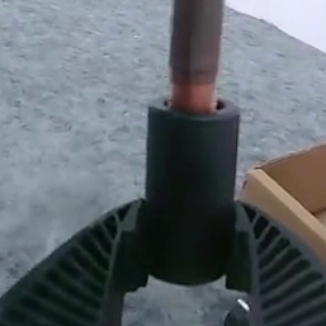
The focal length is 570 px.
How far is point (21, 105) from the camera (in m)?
0.291
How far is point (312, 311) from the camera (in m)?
0.090
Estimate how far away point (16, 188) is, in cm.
23.4
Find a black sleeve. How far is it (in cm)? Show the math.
Position in the image: (189, 174)
Opposite edges: (144, 189), (233, 194)
Apparent size = √((233 - 144)² + (194 - 189)²) = 89 px
Physical size ≈ 1.9 cm
Distance = focal length × physical size / apparent size = 570 × 1.9 / 89 = 12.2 cm
